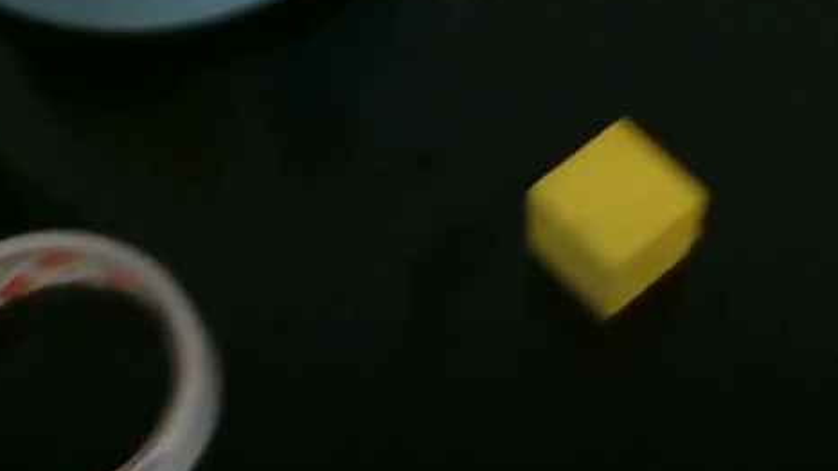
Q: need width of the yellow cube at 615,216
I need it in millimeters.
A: It measures about 51 millimeters.
